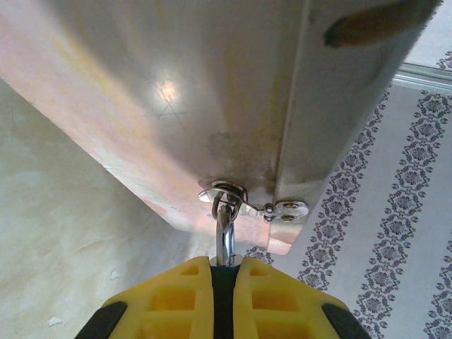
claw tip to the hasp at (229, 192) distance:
1 inch
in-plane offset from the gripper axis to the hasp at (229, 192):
right: 2 mm, up: 25 mm
